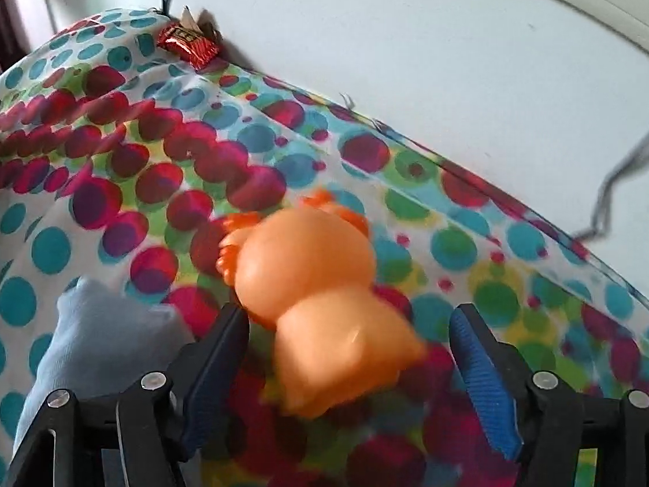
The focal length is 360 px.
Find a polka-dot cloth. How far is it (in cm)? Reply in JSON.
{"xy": [123, 157], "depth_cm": 18.1}
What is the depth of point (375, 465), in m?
0.108
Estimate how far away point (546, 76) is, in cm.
13.3
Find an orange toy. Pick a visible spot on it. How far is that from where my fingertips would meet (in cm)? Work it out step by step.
Where the fingertips would meet: at (351, 314), depth ≈ 12.9 cm
Orange toy: at (299, 266), depth ≈ 10.8 cm
Forward = object depth − fingertip depth = 10.8 − 12.9 = -2.1 cm
Right of the fingertips ≈ -1.6 cm
Down from the fingertips ≈ -2.1 cm
Straight-line distance = √(forward² + right² + down²) = √((-2.1)² + (-1.6)² + (-2.1)²) = 3.4 cm
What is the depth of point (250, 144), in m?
0.197
